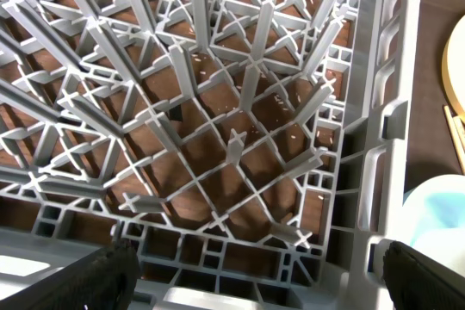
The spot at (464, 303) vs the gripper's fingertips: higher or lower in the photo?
lower
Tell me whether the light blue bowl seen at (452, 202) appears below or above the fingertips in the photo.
above
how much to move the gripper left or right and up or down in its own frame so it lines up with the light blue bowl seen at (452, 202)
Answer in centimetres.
right 17.0cm, then down 7.3cm
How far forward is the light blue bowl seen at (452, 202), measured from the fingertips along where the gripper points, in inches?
5.2in
